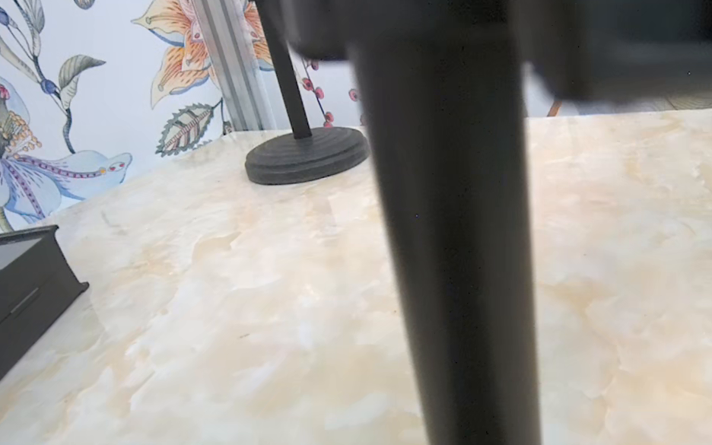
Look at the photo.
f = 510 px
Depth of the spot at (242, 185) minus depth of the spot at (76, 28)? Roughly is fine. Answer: -11 cm.
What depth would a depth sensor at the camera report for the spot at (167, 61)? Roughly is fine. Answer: 70 cm.
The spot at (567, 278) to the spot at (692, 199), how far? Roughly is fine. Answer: 12 cm.
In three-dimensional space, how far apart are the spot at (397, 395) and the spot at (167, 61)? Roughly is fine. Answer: 59 cm.
